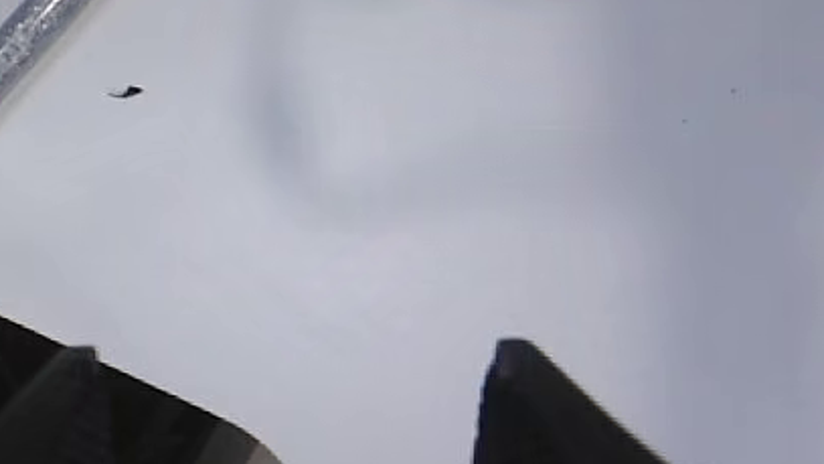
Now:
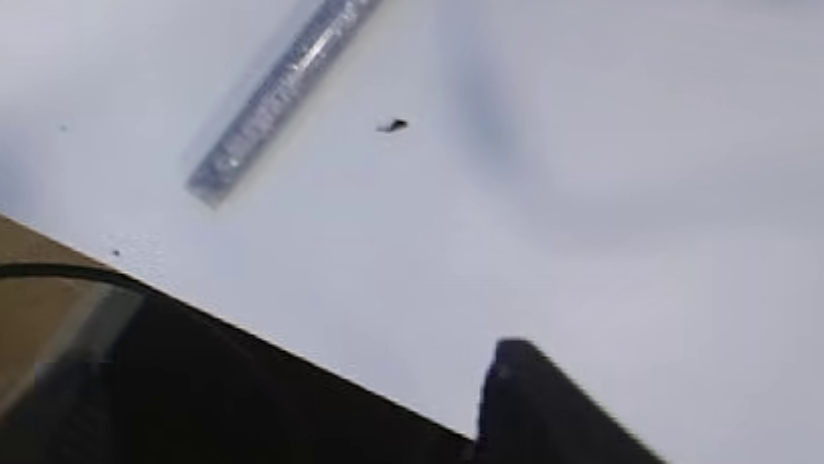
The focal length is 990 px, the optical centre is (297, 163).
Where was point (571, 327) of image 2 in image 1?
[294, 296]
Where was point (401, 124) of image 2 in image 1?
[136, 90]
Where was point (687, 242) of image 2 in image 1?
[401, 216]
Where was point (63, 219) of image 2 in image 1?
out of view
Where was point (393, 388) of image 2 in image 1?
[120, 357]
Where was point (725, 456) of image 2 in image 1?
[427, 417]
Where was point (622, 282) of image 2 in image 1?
[342, 254]
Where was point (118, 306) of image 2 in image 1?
out of view
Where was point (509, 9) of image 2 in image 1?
out of view
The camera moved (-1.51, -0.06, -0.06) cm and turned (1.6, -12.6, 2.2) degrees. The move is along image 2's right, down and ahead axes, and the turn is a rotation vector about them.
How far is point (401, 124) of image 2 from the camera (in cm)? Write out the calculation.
In image 1: (136, 90)
Lens distortion: small
Corrected for the turn = (136, 90) rotated by (-1.6, 12.6, -2.2) degrees = (353, 121)
Disparity in x = 353 − 401 = -48 px
Pixels from centre = 353 − 297 = 56 px
Depth = (focal length × move right − pixels from centre × move ahead) ÷ disparity = (990 × (-1.51) − 56 × (-0.06)) ÷ (-48) = (-1494.9 − (-3.36)) ÷ (-48) = -1491.54 ÷ (-48) = 31.1 cm
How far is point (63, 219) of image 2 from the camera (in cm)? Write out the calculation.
In image 1: out of view, so can't triangulate
Depth ≈ 36.2 cm
